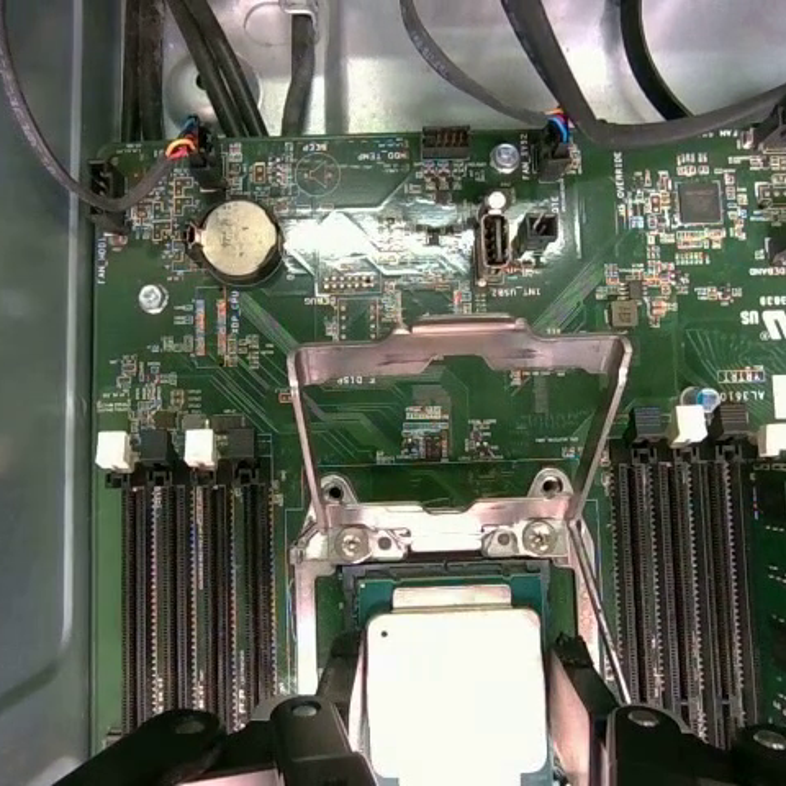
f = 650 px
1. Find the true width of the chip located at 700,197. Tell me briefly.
Just about 11 millimeters.
